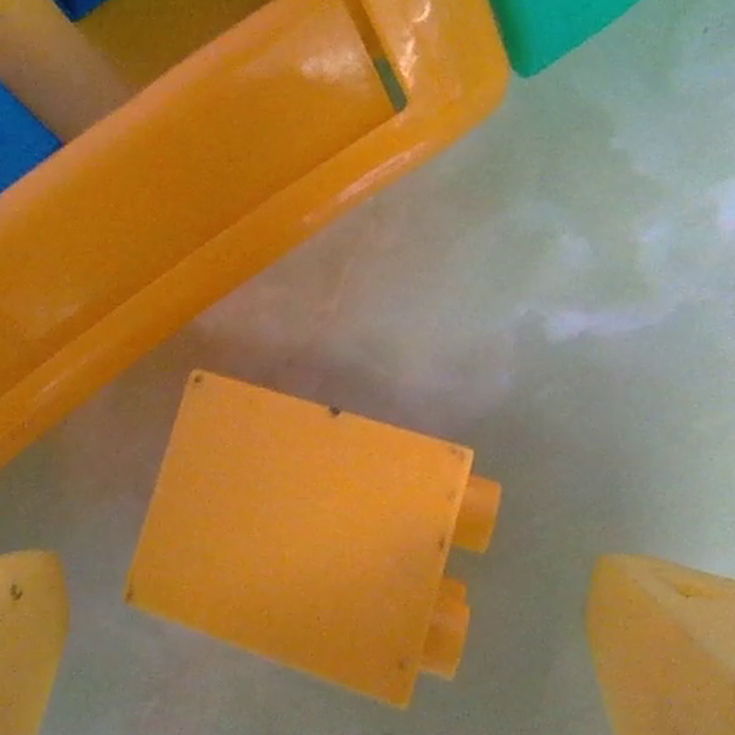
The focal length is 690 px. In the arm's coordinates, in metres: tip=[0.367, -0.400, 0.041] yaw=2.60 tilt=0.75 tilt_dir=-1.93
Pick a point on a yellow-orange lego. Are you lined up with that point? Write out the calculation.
Yellow-orange lego: pixel (308, 529)
Spot straight below the gripper: (323, 543)
Error right in the picture ≈ 0.000 m
Error up in the picture ≈ 0.002 m
Picture right, in the arm's axes = (cos(yaw), sin(yaw)) = (cos(2.60), sin(2.60)) = (-0.857, 0.516)
Picture up, in the arm's axes = (-sin(yaw), cos(yaw)) = (-0.516, -0.857)
Move = error right × picture right + error up × picture up = 0.000 × (-0.857, 0.516) + 0.002 × (-0.516, -0.857) = (-0.001, -0.002) m
Goal = tip + move = (0.367, -0.400) + (-0.001, -0.002) = (0.366, -0.402) m
Length of the move = √((-0.001)² + (-0.002)²) = 0.002 m
Lined up (within 0.02 m)? 0.002 < 0.02, so yes
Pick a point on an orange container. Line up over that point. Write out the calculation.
Orange container: pixel (196, 208)
Spot straight below the gripper: (323, 543)
Error right in the picture ≈ -0.014 m
Error up in the picture ≈ 0.043 m
Picture right, in the arm's axes = (cos(yaw), sin(yaw)) = (cos(2.60), sin(2.60)) = (-0.857, 0.516)
Picture up, in the arm's axes = (-sin(yaw), cos(yaw)) = (-0.516, -0.857)
Move = error right × picture right + error up × picture up = -0.014 × (-0.857, 0.516) + 0.043 × (-0.516, -0.857) = (-0.010, -0.044) m
Goal = tip + move = (0.367, -0.400) + (-0.010, -0.044) = (0.357, -0.444) m
Length of the move = √((-0.010)² + (-0.044)²) = 0.045 m
Lined up already (within 0.02 m)? 0.045 ≥ 0.02, so no
